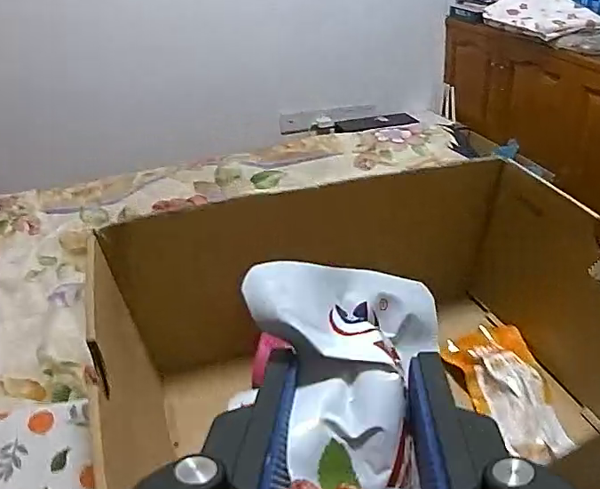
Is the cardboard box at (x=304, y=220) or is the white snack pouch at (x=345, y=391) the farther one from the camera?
cardboard box
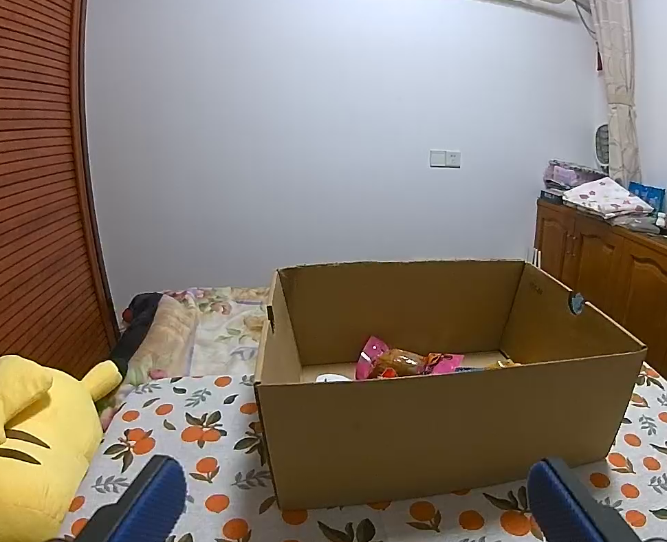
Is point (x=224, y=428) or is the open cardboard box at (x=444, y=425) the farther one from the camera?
point (x=224, y=428)
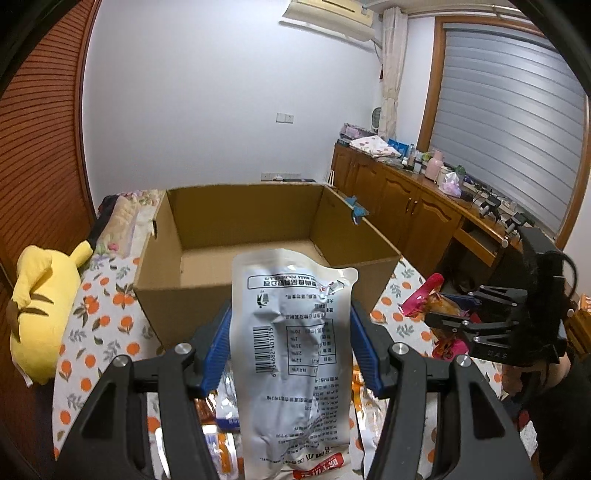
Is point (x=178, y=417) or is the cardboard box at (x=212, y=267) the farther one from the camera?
cardboard box at (x=212, y=267)
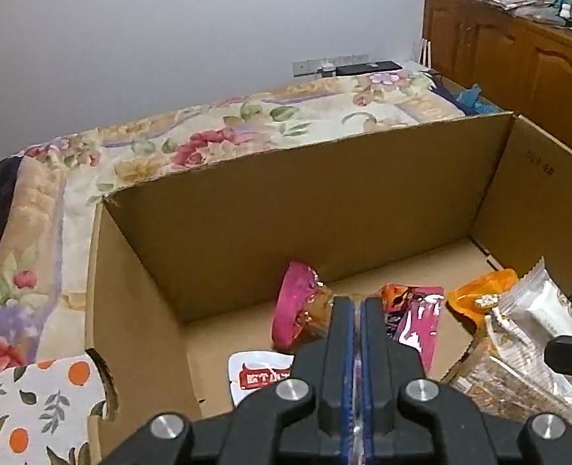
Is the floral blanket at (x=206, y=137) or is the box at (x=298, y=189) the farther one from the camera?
floral blanket
